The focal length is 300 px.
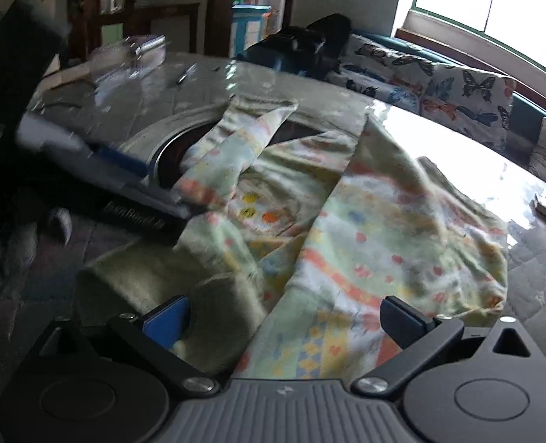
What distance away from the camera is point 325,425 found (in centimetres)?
4.4

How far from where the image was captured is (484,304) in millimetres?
179

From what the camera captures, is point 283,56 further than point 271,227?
Yes

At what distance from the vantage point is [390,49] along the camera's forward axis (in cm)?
155.5

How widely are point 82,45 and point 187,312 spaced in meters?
4.793

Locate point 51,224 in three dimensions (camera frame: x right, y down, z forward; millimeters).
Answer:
(-137, 1, 146)

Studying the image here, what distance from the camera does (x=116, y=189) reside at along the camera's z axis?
0.121 m

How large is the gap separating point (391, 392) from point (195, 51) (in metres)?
3.028

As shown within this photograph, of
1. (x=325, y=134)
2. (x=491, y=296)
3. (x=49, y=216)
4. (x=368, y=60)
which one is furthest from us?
(x=368, y=60)

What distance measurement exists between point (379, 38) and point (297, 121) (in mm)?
1724

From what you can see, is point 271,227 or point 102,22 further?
point 102,22

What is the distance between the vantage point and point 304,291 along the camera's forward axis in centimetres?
15.3

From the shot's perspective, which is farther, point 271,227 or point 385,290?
point 271,227

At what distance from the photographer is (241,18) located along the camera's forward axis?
2.746m

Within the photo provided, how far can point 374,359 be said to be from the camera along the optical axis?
142mm

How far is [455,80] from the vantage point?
1370 millimetres

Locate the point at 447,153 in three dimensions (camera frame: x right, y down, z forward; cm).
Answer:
(26.8, -10.7, 39.2)

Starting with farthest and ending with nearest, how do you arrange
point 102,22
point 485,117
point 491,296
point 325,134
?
1. point 102,22
2. point 485,117
3. point 325,134
4. point 491,296

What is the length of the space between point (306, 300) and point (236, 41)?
352.0 cm

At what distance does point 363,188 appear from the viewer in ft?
0.805

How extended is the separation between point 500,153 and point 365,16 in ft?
4.131

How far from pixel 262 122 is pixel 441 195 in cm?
21.3

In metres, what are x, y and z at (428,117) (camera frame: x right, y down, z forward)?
(0.885, -0.603, 1.453)
